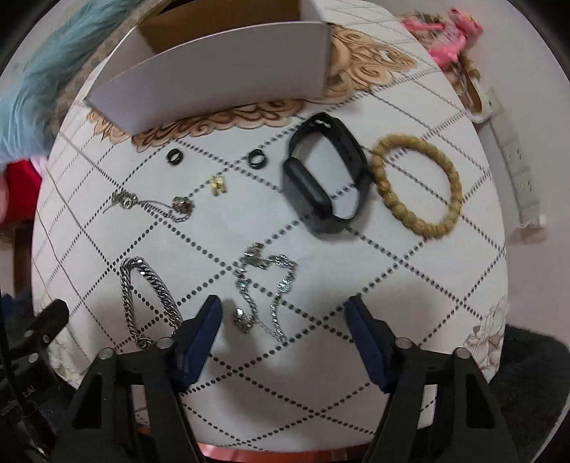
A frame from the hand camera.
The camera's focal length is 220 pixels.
If you measured straight from the spot at [422, 99] to the spot at [218, 219] with a ruler, what would you get?
Options: 8 inches | 5 inches | 3 inches | 12 inches
8 inches
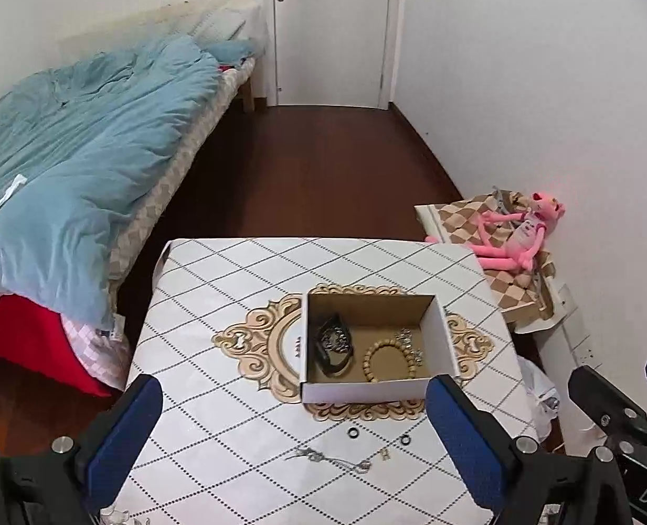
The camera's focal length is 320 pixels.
If you measured straight from the spot at [312, 165] to the spot at [284, 325] with a ruler, what would you get?
Options: 25 inches | 110 inches | 53 inches | 12 inches
53 inches
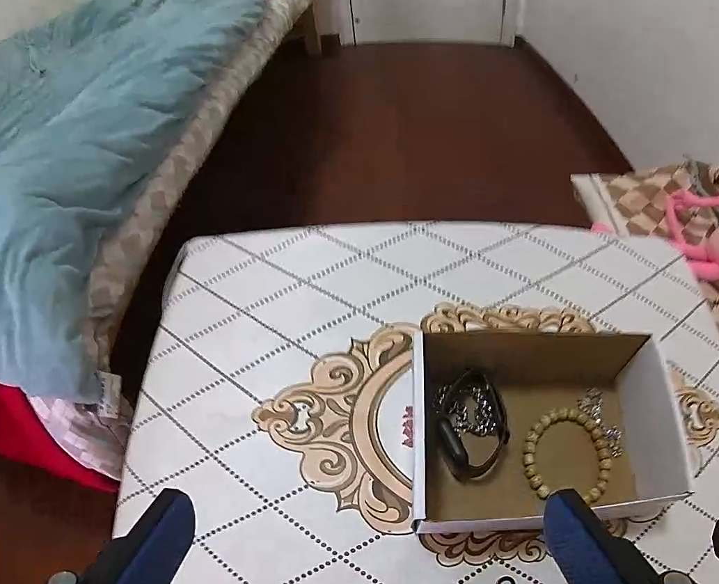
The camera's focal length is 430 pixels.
If you measured straight from the spot at [245, 250] to the spot at [705, 224] with a ruler, what would you get?
Options: 59 inches | 36 inches
36 inches
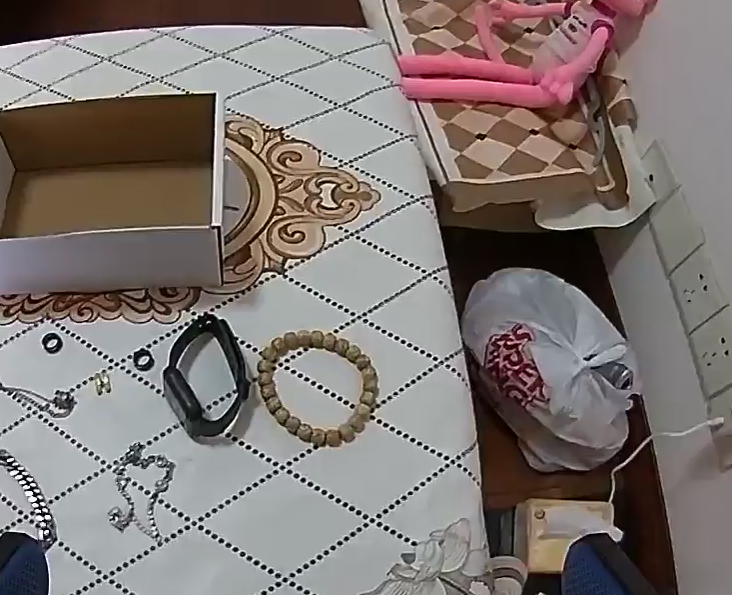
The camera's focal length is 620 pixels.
If you measured straight from the spot at [189, 559] to the spot at [99, 282] with a ruler, what would you get?
Options: 4 inches | 8 inches
8 inches
